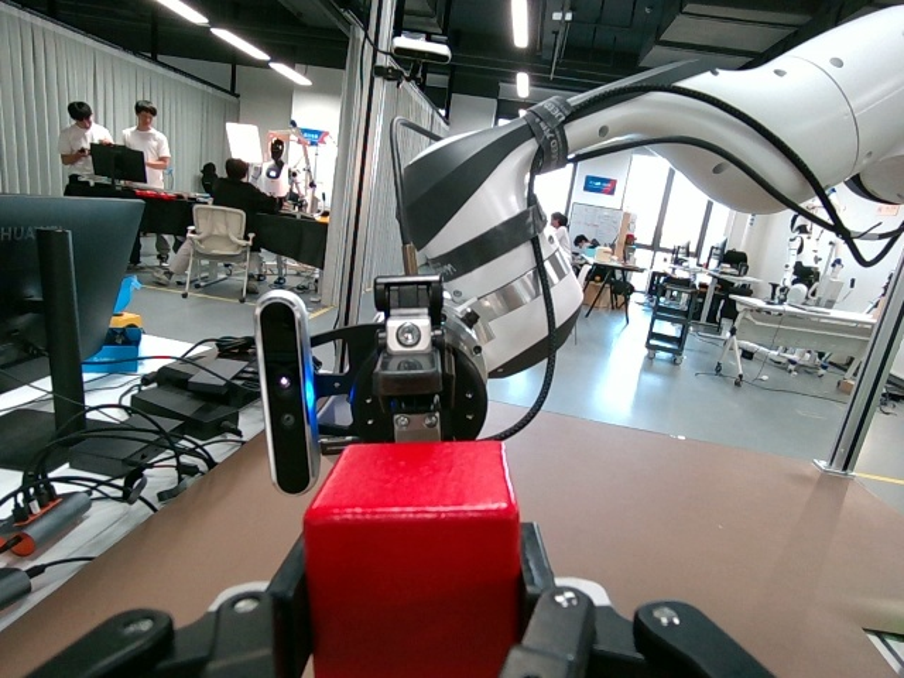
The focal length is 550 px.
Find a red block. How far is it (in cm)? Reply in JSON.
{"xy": [411, 567], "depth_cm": 12.7}
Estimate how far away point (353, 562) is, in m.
0.127
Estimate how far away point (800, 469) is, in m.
1.241
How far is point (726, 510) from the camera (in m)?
0.986
